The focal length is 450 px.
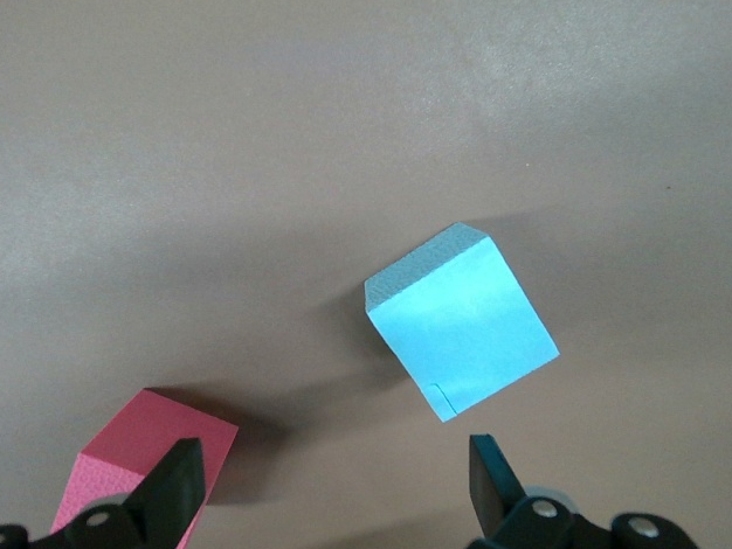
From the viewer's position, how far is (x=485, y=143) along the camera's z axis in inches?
8.83

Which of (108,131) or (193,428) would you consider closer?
(108,131)

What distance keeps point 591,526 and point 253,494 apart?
21.9 cm

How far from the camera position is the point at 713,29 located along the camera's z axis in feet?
0.700

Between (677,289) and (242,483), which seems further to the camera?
(242,483)

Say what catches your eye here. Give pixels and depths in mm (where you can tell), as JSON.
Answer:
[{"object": "light-blue cube", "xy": [458, 335], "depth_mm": 185}, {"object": "red block", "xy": [144, 461]}]

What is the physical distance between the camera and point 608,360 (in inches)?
9.94

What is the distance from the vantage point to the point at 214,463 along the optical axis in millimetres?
231

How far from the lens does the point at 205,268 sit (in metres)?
0.238

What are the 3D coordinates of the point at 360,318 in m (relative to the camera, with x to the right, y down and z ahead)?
(-0.003, 0.024, 0.244)

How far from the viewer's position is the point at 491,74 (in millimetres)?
217

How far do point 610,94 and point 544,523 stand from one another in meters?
0.204

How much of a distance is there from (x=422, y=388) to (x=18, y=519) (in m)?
0.271

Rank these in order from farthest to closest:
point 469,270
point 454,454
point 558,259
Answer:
1. point 454,454
2. point 558,259
3. point 469,270

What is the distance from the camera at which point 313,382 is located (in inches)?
9.98

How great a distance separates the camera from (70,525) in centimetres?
10.1

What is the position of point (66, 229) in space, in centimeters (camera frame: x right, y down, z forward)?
(-15.5, -2.3, 23.2)

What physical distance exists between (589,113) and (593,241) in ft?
0.211
